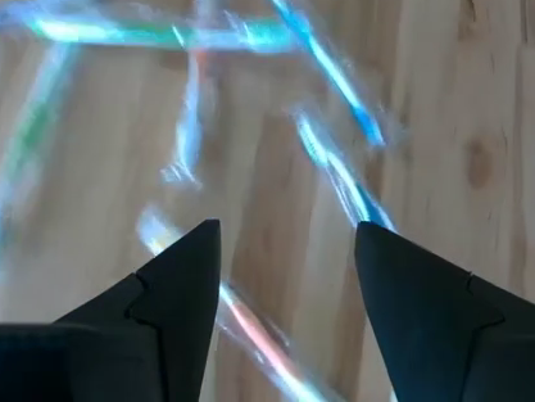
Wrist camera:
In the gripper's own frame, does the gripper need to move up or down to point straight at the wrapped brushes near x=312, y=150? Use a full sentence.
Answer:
In the end effector's frame, the vertical direction toward the wrapped brushes near x=312, y=150 is down.
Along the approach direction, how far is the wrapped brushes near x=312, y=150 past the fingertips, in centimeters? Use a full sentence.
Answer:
The fingertips would draw level with the wrapped brushes near x=312, y=150 after a forward move of 17.8 cm.
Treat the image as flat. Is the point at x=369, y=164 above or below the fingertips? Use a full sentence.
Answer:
In the image, the point at x=369, y=164 is above the fingertips.
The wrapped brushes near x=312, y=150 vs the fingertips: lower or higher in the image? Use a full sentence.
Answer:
The wrapped brushes near x=312, y=150 is higher in the image.
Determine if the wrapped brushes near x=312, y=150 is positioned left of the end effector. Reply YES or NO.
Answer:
NO
